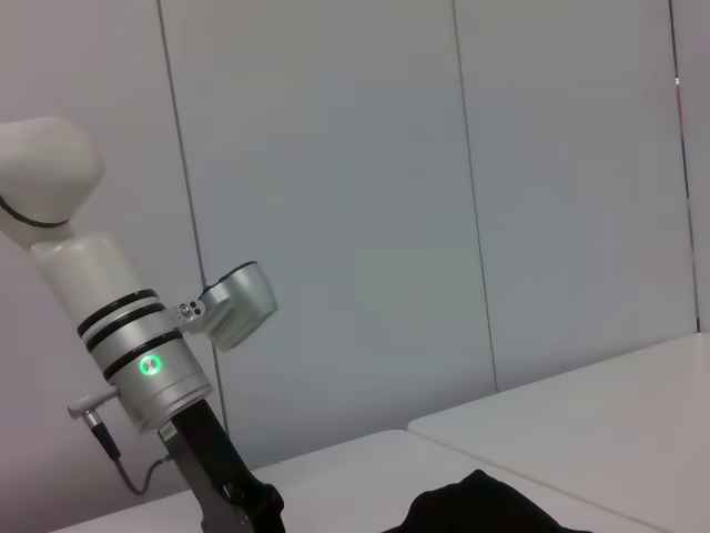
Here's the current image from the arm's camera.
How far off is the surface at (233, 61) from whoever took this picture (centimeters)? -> 80.6 centimeters
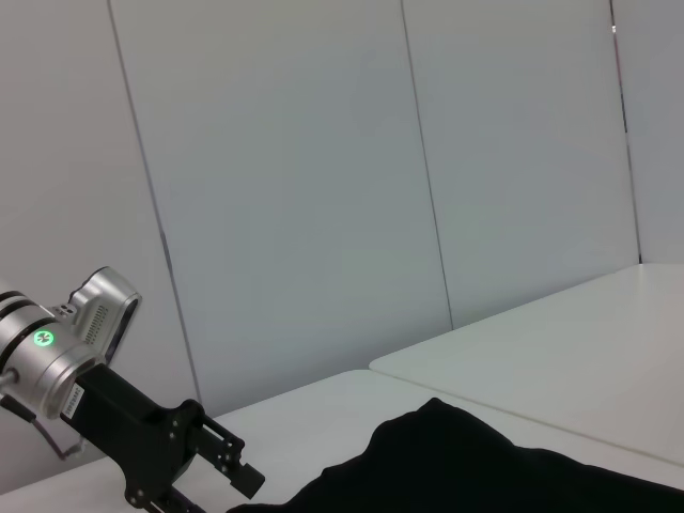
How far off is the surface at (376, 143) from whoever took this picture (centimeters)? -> 91.1 centimeters
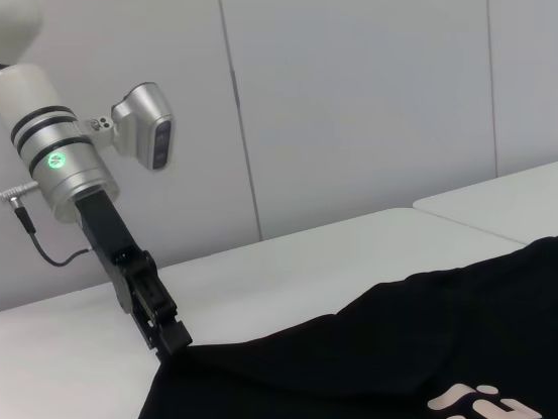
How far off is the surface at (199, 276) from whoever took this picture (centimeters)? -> 72.7 centimeters
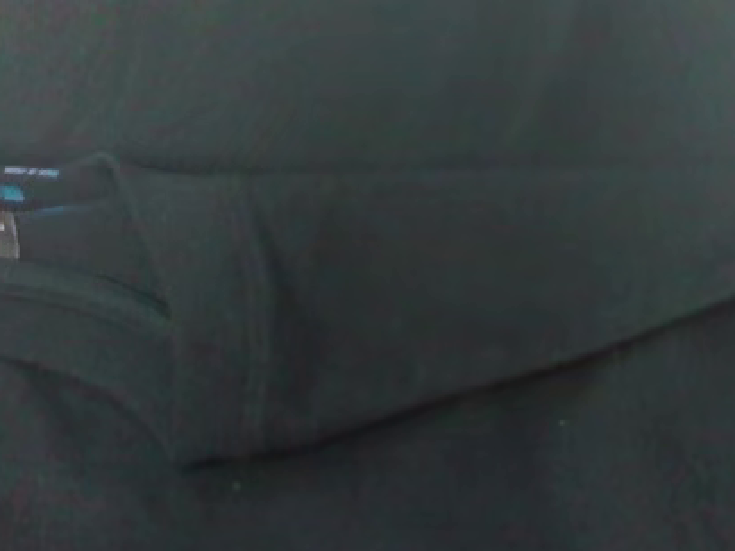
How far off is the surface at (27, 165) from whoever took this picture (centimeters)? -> 36.5 centimeters
